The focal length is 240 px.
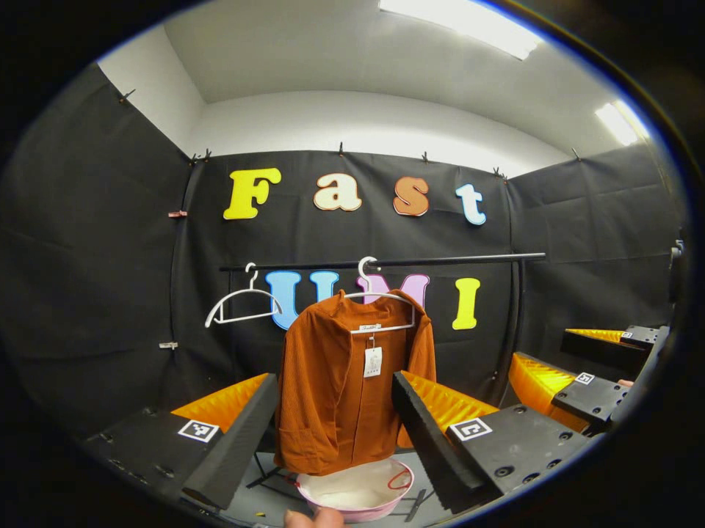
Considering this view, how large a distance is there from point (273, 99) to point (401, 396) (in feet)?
8.462

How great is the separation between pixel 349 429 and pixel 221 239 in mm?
1120

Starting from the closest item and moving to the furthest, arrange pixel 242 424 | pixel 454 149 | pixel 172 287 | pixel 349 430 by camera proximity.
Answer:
pixel 242 424, pixel 349 430, pixel 172 287, pixel 454 149

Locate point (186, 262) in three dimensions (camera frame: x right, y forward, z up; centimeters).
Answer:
(-87.8, 102.8, 1.5)

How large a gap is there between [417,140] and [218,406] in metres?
2.023

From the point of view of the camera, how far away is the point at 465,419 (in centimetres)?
7.8

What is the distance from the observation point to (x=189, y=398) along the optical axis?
869 mm

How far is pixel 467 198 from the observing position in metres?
1.167

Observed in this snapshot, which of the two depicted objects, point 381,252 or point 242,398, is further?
point 381,252

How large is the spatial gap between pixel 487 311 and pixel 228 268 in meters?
1.246

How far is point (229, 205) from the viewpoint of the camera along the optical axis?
3.640 feet

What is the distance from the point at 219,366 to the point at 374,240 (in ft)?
3.587

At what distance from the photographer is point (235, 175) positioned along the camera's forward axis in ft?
3.749

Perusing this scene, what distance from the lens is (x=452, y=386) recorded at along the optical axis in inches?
40.79

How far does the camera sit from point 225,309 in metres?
1.008

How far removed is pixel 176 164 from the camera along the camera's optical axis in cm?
97.0

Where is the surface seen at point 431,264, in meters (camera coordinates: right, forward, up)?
(0.184, 0.525, 0.000)

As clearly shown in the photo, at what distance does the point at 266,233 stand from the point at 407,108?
1.829m

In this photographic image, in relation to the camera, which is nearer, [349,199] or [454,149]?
[349,199]

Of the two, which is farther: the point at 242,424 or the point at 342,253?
the point at 342,253

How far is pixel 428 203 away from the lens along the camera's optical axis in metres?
1.175

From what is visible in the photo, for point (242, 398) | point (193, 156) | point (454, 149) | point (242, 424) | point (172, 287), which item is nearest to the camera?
point (242, 424)

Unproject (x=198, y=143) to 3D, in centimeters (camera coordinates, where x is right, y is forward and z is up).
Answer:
(-138.6, 155.1, 129.1)
